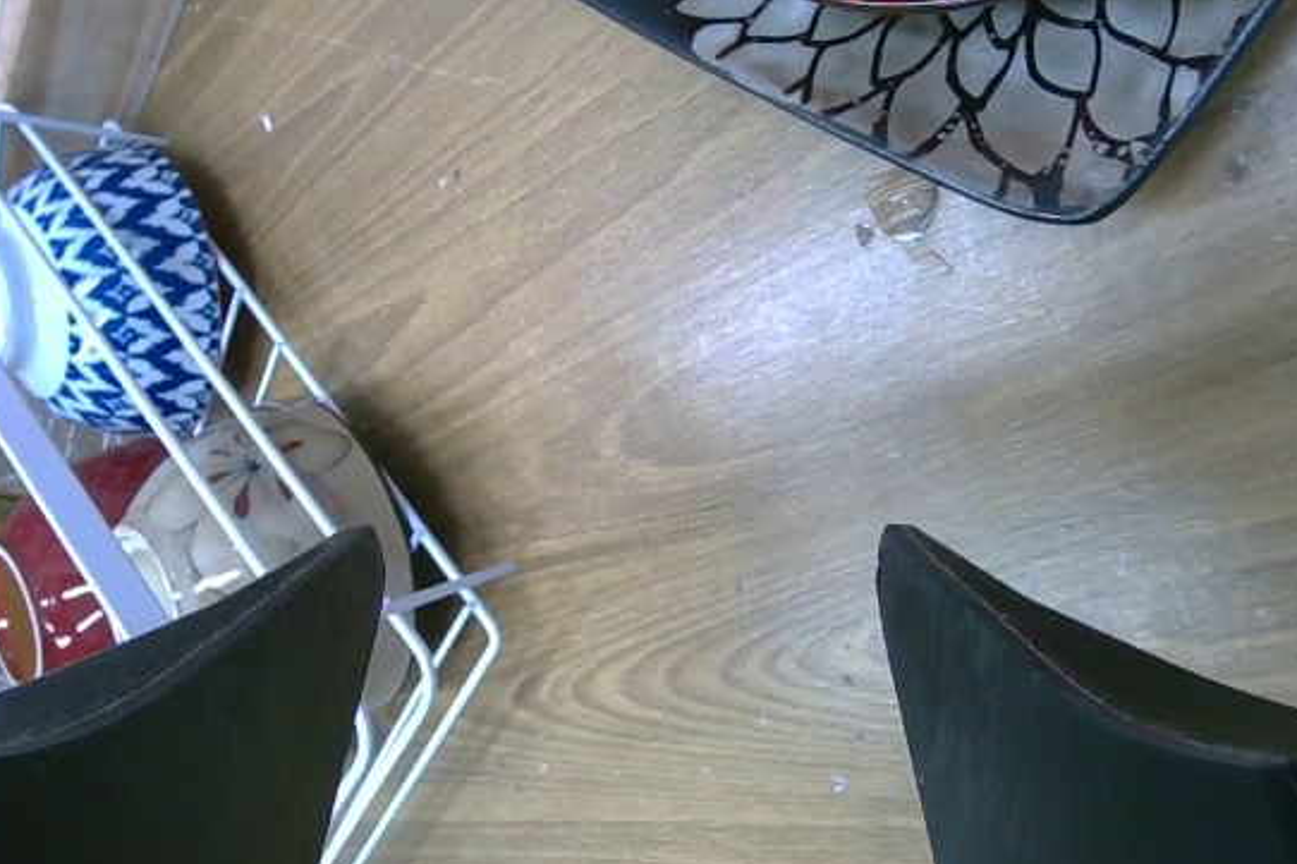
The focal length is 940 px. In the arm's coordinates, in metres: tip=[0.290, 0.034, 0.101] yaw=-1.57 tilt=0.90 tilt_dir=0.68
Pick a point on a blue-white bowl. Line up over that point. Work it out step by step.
Blue-white bowl: at (135, 185)
Going straight down, the gripper lands at: (872, 444)
Error right in the picture ≈ -0.270 m
Error up in the picture ≈ 0.065 m
Picture right, in the arm's axes = (cos(yaw), sin(yaw)) = (cos(-1.57), sin(-1.57)) = (0.001, -1.000)
Picture up, in the arm's axes = (-sin(yaw), cos(yaw)) = (1.000, 0.001)
Move = error right × picture right + error up × picture up = -0.270 × (0.001, -1.000) + 0.065 × (1.000, 0.001) = (0.065, 0.270) m
Target = tip + move = (0.290, 0.034) + (0.065, 0.270) = (0.355, 0.304) m
Length of the move = √(0.065² + 0.270²) = 0.278 m
Lined up before moving (within 0.02 m)? 0.278 ≥ 0.02, so no
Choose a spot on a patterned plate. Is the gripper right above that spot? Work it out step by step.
Patterned plate: at (1044, 101)
Going straight down, the gripper lands at: (872, 444)
Error right in the picture ≈ 0.040 m
Error up in the picture ≈ 0.070 m
Picture right, in the arm's axes = (cos(yaw), sin(yaw)) = (cos(-1.57), sin(-1.57)) = (0.001, -1.000)
Picture up, in the arm's axes = (-sin(yaw), cos(yaw)) = (1.000, 0.001)
Move = error right × picture right + error up × picture up = 0.040 × (0.001, -1.000) + 0.070 × (1.000, 0.001) = (0.070, -0.040) m
Target = tip + move = (0.290, 0.034) + (0.070, -0.040) = (0.360, -0.006) m
Length of the move = √(0.070² + (-0.040)²) = 0.081 m
Lined up (within 0.02 m)? 0.081 ≥ 0.02, so no
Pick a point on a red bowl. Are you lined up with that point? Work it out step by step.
Red bowl: at (44, 616)
Going straight down, the gripper lands at: (872, 444)
Error right in the picture ≈ -0.277 m
Error up in the picture ≈ -0.086 m
Picture right, in the arm's axes = (cos(yaw), sin(yaw)) = (cos(-1.57), sin(-1.57)) = (0.001, -1.000)
Picture up, in the arm's axes = (-sin(yaw), cos(yaw)) = (1.000, 0.001)
Move = error right × picture right + error up × picture up = -0.277 × (0.001, -1.000) + (-0.086) × (1.000, 0.001) = (-0.086, 0.277) m
Target = tip + move = (0.290, 0.034) + (-0.086, 0.277) = (0.204, 0.311) m
Length of the move = √((-0.086)² + 0.277²) = 0.290 m
Lined up (within 0.02 m)? 0.290 ≥ 0.02, so no
